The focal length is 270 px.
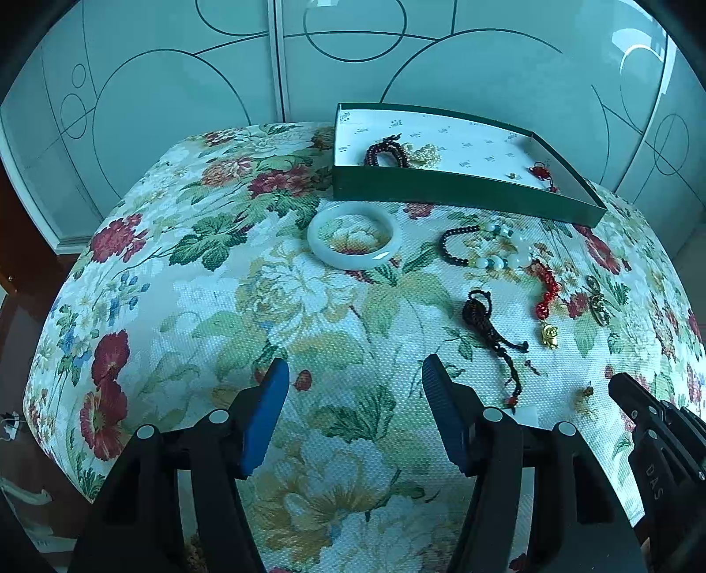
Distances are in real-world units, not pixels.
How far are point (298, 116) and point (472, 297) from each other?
41.0cm

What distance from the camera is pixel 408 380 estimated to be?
0.143m

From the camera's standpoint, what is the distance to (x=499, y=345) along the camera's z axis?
0.150 m

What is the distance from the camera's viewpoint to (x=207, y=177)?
0.265m

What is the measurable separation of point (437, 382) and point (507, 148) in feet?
1.355

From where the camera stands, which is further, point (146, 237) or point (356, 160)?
point (356, 160)

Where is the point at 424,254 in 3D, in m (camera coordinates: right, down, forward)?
(0.051, -0.030, 0.197)

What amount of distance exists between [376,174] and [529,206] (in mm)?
162

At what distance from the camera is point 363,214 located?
217mm

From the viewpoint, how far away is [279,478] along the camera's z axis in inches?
4.34

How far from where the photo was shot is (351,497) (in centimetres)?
10.6

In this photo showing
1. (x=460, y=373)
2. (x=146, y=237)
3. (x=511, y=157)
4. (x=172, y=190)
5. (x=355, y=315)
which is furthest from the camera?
(x=511, y=157)

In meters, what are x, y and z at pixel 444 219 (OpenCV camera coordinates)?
(0.077, -0.065, 0.220)

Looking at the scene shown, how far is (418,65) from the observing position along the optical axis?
0.955 ft

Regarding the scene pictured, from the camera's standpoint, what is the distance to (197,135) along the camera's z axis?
1.142 feet

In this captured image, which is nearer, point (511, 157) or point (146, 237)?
point (146, 237)

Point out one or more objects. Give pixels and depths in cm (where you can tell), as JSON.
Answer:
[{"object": "dark red bead bracelet", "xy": [386, 152]}, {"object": "green tray", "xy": [463, 190], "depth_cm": 21.4}, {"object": "small gold earring", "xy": [587, 391]}, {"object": "jade bangle", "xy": [351, 243]}, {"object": "small red charm", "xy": [541, 170], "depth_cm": 27.9}, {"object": "black-and-white bead bracelet", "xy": [486, 251]}]

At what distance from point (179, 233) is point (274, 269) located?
116mm
